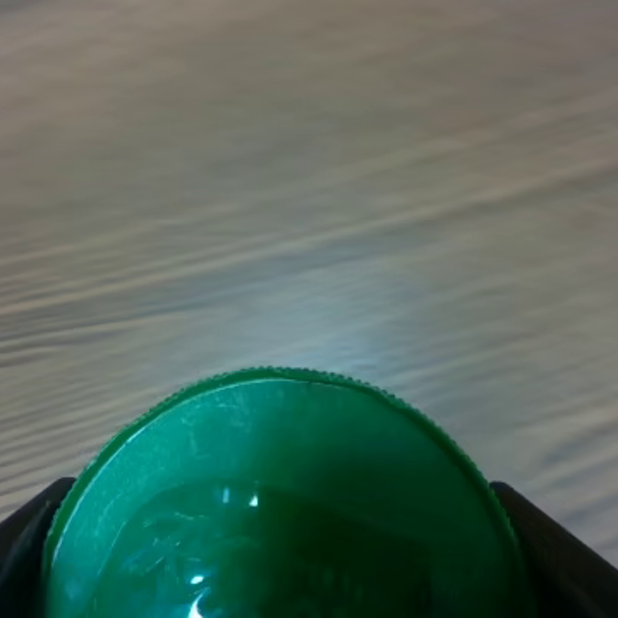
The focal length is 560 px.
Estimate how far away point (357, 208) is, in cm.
21.2
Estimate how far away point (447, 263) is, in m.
0.20
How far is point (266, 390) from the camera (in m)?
0.08
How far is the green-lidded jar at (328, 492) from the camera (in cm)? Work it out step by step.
Real size: about 5.7 cm
Opposite edges: (71, 492), (490, 492)
Size in the image = 490 - 71 = 419 px
Distance from the camera = focal length * real size / size in the image = 560 * 5.7 / 419 = 7.6 cm
